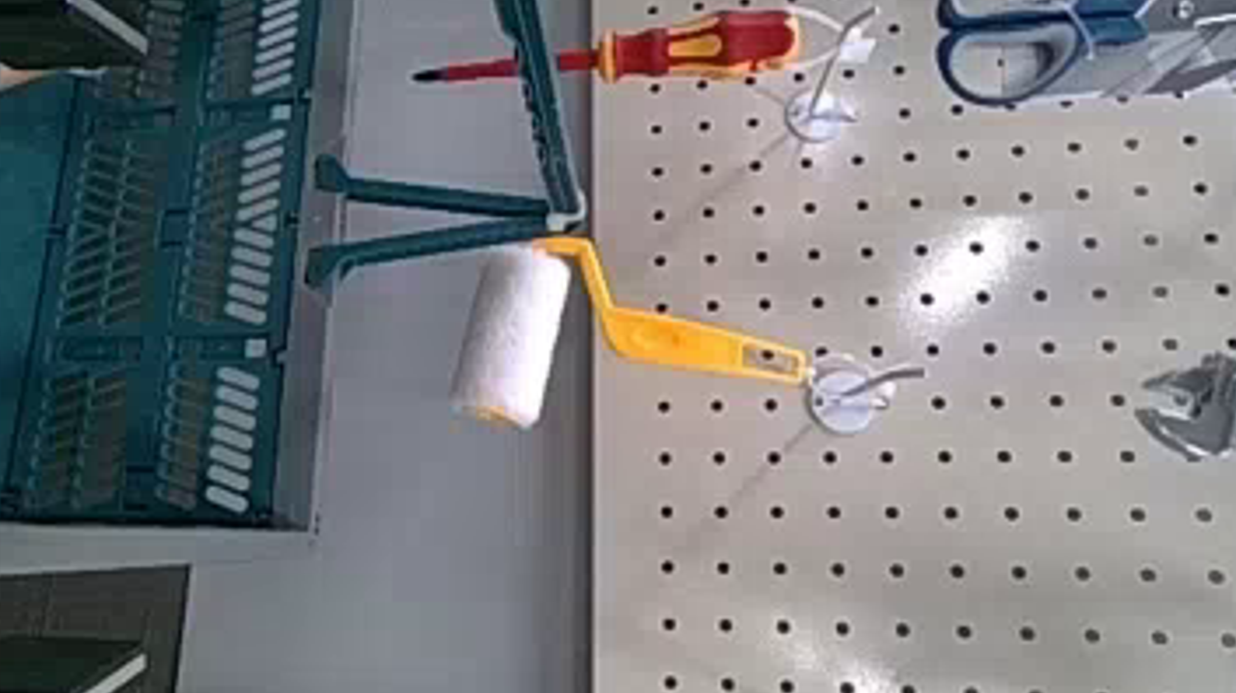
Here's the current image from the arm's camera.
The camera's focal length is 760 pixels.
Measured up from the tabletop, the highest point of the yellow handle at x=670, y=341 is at 118 mm.
